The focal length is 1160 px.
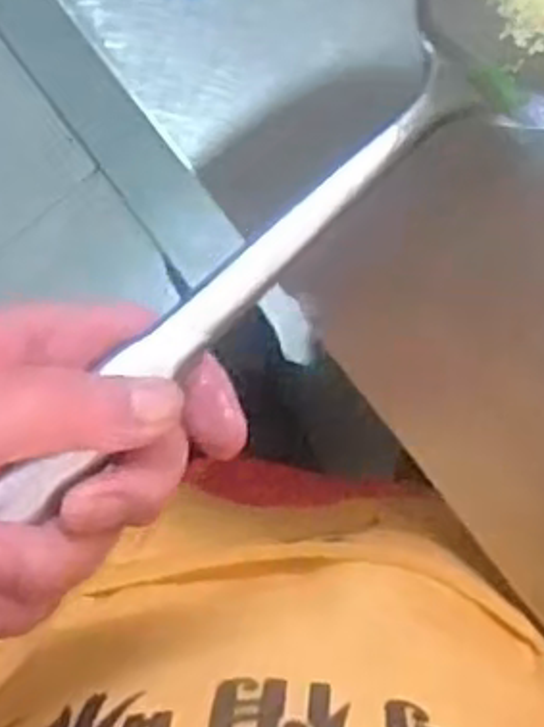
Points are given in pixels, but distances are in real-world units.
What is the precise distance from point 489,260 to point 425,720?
1.820 feet

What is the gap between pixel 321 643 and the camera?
1.226 feet

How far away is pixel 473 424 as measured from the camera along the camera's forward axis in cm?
87.7

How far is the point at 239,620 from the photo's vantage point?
40.6cm

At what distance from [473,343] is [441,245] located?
77mm

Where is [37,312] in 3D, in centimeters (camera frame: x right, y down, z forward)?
(-7.3, -1.6, 36.6)

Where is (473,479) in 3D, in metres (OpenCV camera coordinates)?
(0.151, 0.085, 0.884)

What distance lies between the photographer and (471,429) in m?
0.878

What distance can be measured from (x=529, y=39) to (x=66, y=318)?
0.606ft

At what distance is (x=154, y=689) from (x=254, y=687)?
0.030m

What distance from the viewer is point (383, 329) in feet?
2.901

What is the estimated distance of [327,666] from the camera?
35.6cm

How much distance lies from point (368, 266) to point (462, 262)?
0.071m

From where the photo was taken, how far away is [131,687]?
0.355 metres

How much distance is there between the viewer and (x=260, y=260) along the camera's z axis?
0.351 m

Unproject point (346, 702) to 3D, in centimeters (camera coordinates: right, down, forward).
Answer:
(2.1, 9.2, 33.8)

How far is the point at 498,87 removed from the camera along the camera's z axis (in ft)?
1.305

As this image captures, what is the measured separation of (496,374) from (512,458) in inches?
2.48
